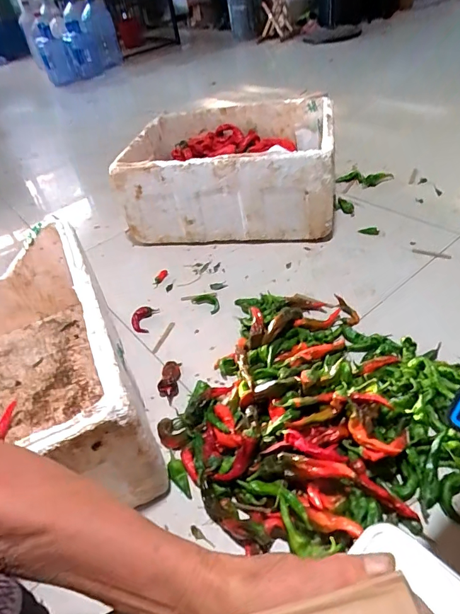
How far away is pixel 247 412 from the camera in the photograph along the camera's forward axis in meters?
0.708

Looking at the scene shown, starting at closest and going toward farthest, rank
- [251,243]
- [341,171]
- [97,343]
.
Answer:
[97,343] → [251,243] → [341,171]

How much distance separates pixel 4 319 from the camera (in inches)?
39.15

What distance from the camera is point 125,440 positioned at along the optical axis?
0.543 m

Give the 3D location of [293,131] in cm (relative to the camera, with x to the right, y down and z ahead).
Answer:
(22.4, -61.6, 143.1)

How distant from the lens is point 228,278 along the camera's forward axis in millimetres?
1089

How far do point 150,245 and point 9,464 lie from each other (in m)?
1.017

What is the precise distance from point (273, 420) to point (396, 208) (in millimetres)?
871

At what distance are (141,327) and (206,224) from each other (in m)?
0.375

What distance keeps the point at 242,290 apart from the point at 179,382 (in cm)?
31.2

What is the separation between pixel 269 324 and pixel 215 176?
1.532ft

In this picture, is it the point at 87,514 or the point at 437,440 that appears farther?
the point at 437,440

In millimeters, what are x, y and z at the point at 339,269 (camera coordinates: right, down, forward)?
(289, -99, 1077)

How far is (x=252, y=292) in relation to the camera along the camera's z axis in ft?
3.358

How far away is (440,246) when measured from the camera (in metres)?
1.080

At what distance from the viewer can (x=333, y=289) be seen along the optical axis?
40.21 inches

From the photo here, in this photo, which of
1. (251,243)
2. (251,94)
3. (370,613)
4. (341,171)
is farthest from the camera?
(251,94)

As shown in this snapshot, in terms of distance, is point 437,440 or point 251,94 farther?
point 251,94

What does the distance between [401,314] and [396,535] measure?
52.7 centimetres

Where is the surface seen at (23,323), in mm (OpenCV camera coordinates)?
(-510, 41, 1009)

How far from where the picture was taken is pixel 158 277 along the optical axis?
3.623 feet

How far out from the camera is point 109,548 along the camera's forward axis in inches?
10.45

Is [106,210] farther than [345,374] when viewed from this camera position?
Yes
